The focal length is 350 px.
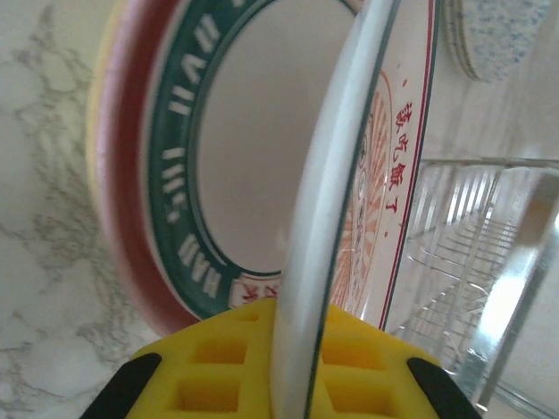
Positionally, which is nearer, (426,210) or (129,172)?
(129,172)

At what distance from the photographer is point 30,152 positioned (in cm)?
10.9

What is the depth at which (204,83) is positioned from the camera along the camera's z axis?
11.6 cm

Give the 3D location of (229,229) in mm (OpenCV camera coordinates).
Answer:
(-21, 8, 152)

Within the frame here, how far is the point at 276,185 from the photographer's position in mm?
170

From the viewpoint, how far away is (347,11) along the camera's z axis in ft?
0.522

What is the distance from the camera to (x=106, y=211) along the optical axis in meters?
0.093

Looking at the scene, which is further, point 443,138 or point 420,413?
point 443,138

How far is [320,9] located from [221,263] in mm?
115

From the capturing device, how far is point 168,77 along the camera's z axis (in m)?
0.095

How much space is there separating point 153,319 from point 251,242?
0.204 feet

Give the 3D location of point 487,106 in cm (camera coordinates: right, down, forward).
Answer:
(24.4, -12.1, 40.7)

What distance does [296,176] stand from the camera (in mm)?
180

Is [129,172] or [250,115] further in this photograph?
[250,115]

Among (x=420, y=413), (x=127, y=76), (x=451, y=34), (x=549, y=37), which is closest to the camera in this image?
(x=420, y=413)

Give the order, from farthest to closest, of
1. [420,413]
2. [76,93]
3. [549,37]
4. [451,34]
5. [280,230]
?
[549,37] → [451,34] → [280,230] → [76,93] → [420,413]

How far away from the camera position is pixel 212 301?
140mm

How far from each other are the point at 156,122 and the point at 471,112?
0.380 meters

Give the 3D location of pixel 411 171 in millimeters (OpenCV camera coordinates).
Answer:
(71, -20, 187)

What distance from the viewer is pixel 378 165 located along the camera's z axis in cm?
16.2

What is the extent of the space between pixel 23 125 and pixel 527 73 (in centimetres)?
58.8

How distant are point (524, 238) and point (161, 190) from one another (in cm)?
22.6

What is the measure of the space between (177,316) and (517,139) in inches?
23.74
